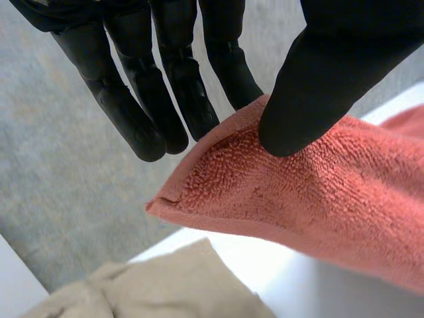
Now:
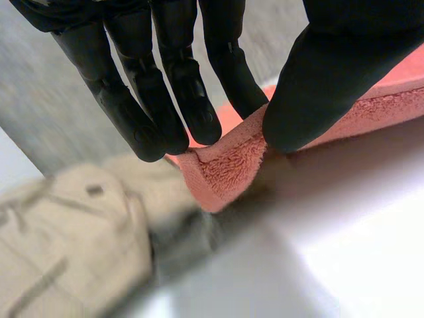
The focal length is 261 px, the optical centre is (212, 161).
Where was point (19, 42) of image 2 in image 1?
[34, 159]
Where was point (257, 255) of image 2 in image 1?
out of view
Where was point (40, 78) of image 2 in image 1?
[48, 189]
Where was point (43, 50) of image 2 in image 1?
[54, 165]
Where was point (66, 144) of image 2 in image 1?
[66, 248]
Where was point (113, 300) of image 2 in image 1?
out of view
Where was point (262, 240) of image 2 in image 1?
out of view
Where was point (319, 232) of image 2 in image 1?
out of view
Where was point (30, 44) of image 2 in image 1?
[44, 160]
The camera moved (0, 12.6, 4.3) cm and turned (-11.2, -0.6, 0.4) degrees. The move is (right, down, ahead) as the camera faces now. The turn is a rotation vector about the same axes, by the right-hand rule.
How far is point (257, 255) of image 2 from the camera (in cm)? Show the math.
Match in image 1: out of view, so can't triangulate
Depth: about 19.9 cm
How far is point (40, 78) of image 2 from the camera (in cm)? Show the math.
Match in image 1: (48, 189)
Lens distortion: small
With the camera's turn undone = (48, 189) rotated by (11.2, 0.6, -0.4) degrees = (52, 139)
Shift in y = 139 - 78 = 61 px
Pixels from centre = 139 - 161 = -22 px
Depth = (focal length * move down - pixels from centre * move ahead) / shift = (261 * 12.6 - (-22) * 4.3) / 61 = (3288.6 - (-94.6)) / 61 = 3383.2 / 61 = 55.5 cm
